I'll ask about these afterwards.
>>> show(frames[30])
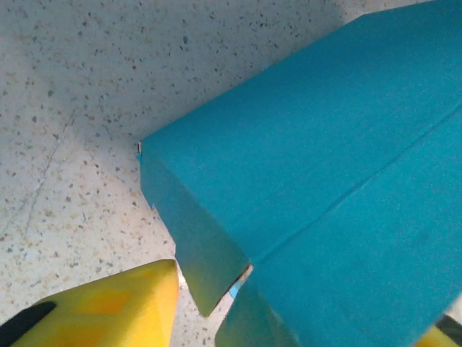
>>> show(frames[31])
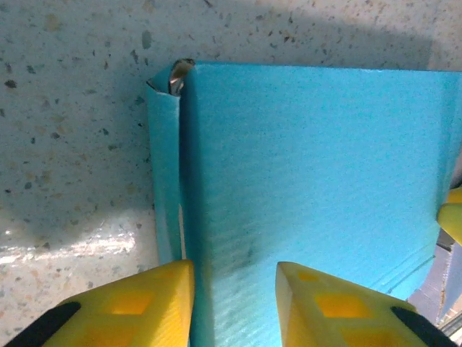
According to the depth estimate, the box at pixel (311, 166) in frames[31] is 10.1 centimeters from the camera.
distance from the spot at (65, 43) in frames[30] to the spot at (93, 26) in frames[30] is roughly 2.0 centimeters
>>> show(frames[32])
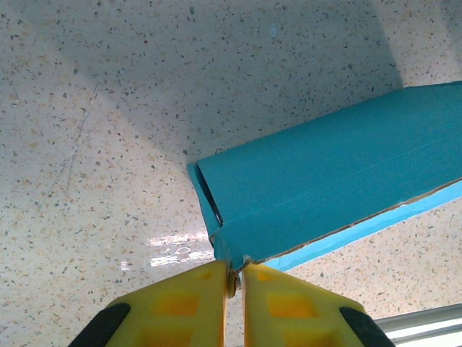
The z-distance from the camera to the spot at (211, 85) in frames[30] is 20.7 centimeters.
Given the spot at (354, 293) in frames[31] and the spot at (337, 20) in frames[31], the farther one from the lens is the spot at (337, 20) in frames[31].
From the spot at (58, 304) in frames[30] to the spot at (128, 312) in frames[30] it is 1.6 centimeters.
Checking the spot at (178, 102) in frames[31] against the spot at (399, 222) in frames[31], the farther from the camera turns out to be the spot at (399, 222) in frames[31].
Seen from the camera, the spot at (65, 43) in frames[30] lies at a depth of 17.5 centimeters.
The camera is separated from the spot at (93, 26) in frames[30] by 17.9 centimeters.
